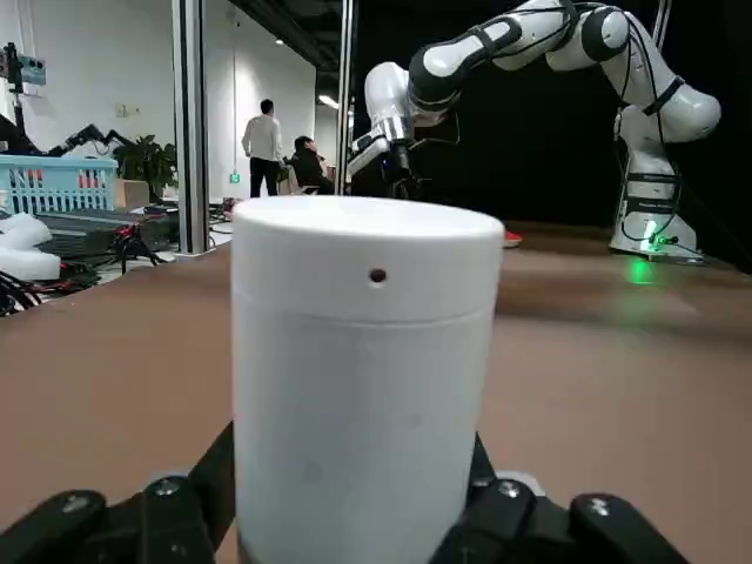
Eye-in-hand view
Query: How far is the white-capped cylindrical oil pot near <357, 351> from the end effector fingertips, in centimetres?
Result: 8.2 cm
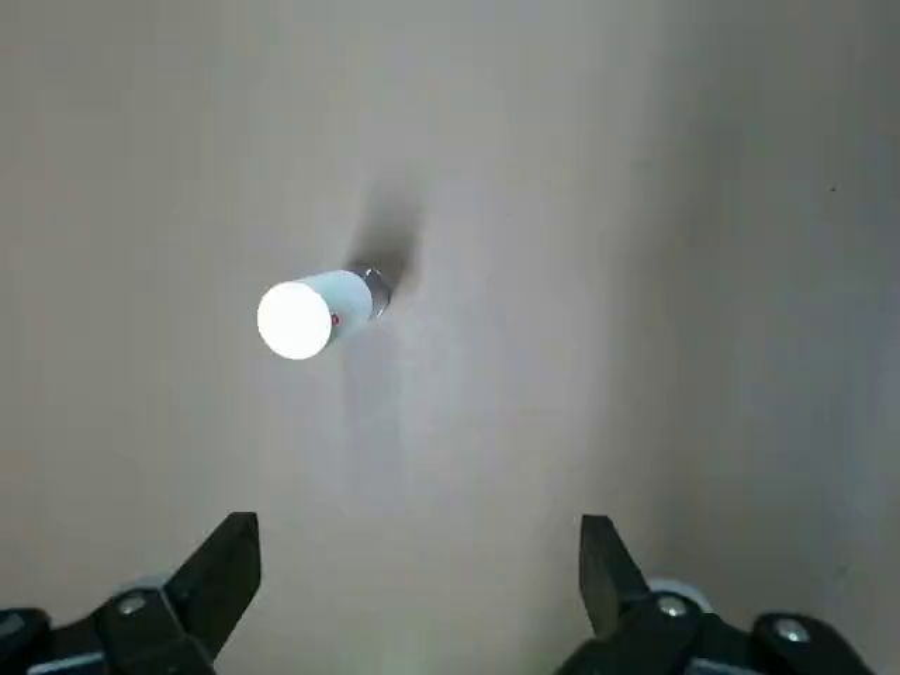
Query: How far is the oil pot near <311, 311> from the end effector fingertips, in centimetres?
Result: 28.4 cm
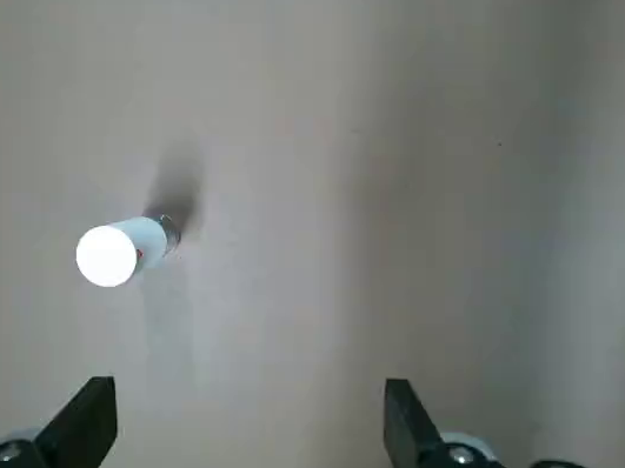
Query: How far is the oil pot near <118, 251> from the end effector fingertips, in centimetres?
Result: 32.4 cm
